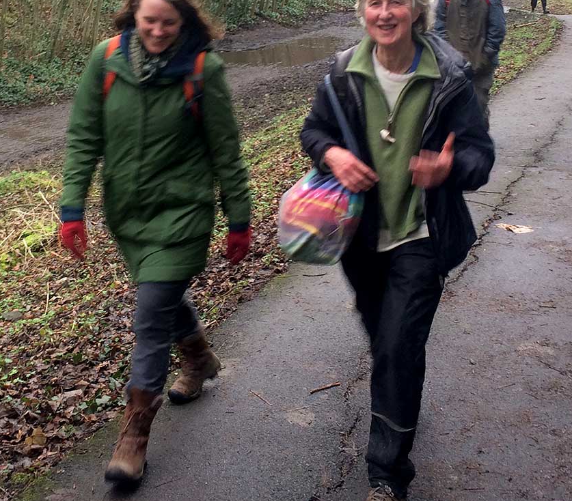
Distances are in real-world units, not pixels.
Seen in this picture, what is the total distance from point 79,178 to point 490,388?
232 cm

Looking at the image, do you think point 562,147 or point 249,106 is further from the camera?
point 249,106

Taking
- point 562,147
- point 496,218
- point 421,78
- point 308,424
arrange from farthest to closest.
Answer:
point 562,147 > point 496,218 > point 308,424 > point 421,78

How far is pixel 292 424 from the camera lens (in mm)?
3818

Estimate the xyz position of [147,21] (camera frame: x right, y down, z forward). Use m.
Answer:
(-0.59, -0.97, 3.24)

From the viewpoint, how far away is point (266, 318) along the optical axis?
5.07 metres

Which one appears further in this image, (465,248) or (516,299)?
(516,299)

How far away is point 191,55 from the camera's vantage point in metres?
3.32

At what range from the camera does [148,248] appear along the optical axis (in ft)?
11.2

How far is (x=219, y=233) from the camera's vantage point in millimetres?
6795

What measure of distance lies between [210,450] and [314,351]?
1.10m

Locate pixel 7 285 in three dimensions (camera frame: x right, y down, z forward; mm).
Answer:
(-2529, 316, 7102)

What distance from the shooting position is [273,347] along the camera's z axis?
4.66m

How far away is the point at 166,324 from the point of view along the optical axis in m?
3.38

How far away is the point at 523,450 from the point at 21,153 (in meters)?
11.6

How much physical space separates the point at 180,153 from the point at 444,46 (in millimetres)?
1244

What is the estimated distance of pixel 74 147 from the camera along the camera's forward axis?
341cm

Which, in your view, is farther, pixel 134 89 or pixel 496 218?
pixel 496 218

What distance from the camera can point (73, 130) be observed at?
11.2 ft

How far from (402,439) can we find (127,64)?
1.93m

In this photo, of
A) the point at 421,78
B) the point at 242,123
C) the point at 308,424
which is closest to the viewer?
the point at 421,78

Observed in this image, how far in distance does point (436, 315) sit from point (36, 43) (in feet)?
56.1

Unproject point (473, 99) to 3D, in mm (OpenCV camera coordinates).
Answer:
(734, -591, 2936)
